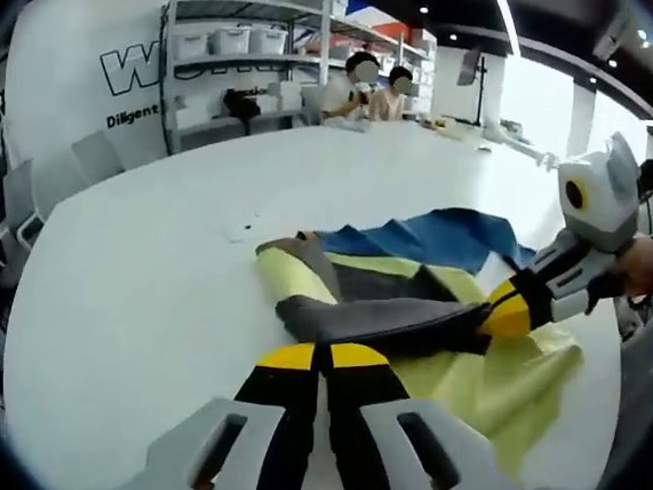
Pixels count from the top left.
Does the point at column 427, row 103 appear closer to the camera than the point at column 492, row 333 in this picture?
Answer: no
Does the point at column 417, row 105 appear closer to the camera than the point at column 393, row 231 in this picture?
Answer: no
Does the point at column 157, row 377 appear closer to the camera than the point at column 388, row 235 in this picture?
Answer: yes
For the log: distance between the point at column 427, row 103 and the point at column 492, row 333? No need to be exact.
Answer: 5146 millimetres
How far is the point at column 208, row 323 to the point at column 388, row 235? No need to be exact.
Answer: 244 millimetres
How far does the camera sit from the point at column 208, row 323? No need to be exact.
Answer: 198 millimetres
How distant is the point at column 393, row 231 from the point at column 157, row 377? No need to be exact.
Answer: 326 millimetres
